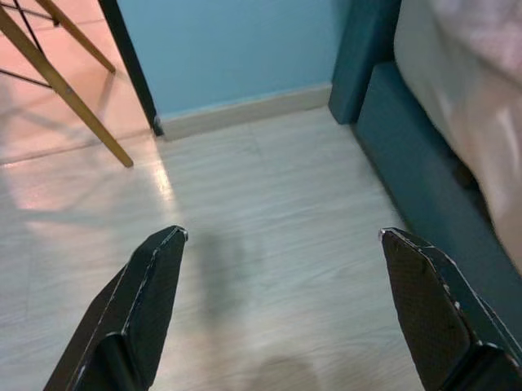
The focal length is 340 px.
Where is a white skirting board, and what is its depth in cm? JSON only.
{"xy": [198, 122], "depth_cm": 80.8}
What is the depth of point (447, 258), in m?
0.08
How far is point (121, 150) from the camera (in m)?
0.76
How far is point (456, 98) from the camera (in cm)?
43.3
